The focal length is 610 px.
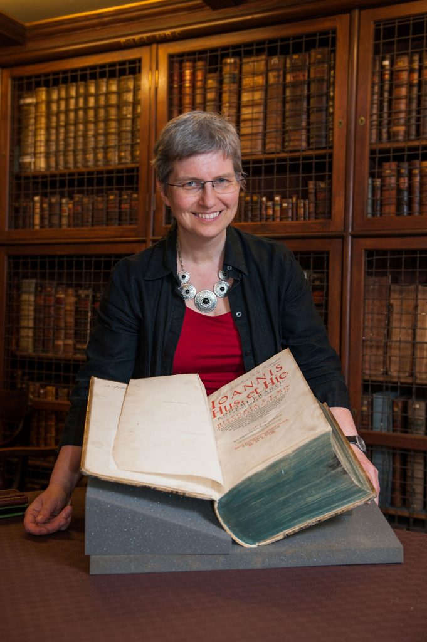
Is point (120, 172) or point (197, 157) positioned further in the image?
point (120, 172)

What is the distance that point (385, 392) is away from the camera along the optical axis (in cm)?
249

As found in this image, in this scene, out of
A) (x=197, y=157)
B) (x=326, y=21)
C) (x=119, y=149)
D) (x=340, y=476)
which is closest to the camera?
(x=340, y=476)

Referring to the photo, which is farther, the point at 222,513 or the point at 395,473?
the point at 395,473

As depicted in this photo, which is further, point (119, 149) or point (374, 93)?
point (119, 149)

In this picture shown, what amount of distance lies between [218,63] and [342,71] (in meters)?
0.61

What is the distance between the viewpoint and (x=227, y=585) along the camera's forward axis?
69cm

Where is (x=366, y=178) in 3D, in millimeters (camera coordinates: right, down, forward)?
(585, -543, 2322)

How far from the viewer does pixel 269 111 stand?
8.29 ft

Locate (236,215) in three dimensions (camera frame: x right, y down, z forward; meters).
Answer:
(0.10, -0.45, 2.62)

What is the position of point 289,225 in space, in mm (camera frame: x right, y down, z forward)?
(305, -385, 2445)

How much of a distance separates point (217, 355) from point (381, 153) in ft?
4.58

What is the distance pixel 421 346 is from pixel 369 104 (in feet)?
3.10

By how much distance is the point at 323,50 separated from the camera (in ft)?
7.86

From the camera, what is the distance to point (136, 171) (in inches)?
112

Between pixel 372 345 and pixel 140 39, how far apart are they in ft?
5.41

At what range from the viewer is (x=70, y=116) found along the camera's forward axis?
292 centimetres

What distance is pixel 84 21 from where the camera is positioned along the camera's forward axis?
2754mm

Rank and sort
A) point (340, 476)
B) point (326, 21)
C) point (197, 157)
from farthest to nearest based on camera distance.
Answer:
point (326, 21), point (197, 157), point (340, 476)

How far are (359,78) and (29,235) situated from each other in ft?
5.49

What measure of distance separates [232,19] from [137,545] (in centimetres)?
228

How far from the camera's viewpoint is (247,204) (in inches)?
103

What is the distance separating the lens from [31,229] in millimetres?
2980
